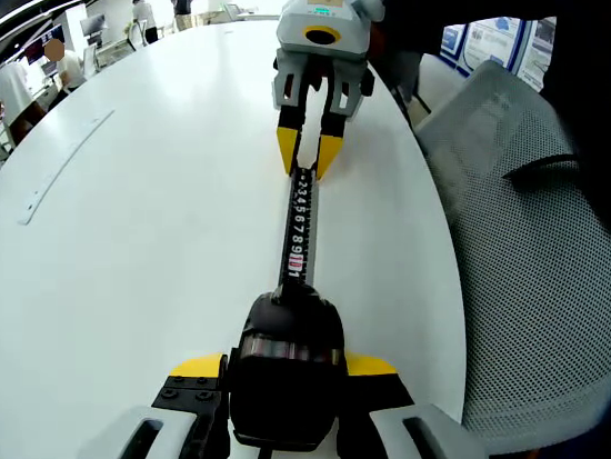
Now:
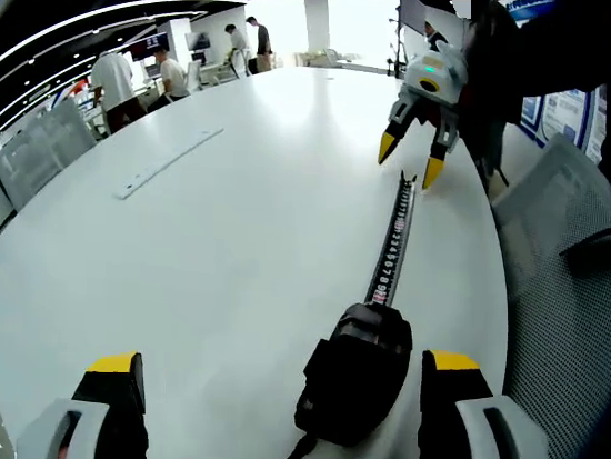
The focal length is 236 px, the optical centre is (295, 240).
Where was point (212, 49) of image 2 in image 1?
[109, 28]
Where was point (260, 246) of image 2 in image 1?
[163, 238]
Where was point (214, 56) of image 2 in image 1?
[111, 34]
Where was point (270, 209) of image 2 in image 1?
[167, 191]
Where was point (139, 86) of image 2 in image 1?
[38, 88]
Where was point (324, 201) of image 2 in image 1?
[225, 167]
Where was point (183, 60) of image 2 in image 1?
[79, 48]
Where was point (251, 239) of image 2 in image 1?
[152, 232]
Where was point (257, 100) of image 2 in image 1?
[153, 71]
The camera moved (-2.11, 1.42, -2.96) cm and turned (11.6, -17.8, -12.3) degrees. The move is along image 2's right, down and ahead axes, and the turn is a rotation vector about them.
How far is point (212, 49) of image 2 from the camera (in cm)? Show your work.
In image 1: (109, 28)
Lens distortion: too large to triangulate
Depth: about 379.9 cm
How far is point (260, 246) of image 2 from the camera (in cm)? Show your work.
In image 1: (163, 238)
Lens distortion: too large to triangulate
Depth: about 24.7 cm
